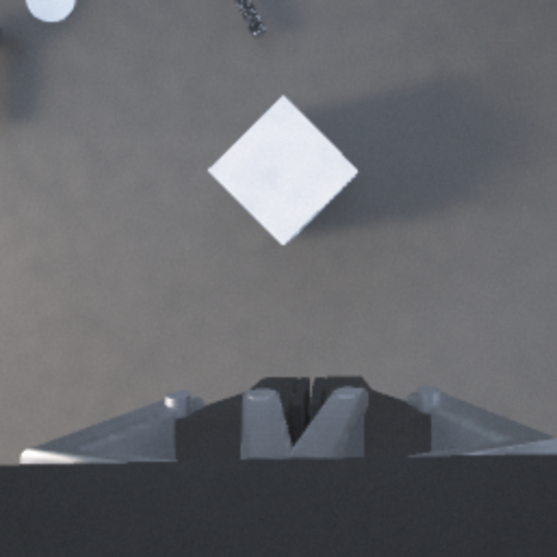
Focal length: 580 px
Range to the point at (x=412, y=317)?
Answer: roughly 22.4cm
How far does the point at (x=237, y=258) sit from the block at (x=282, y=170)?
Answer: roughly 5.2cm
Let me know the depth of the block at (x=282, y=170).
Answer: roughly 18.8cm
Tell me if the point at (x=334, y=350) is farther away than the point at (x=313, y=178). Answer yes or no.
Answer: yes
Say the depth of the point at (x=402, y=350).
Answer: roughly 22.7cm
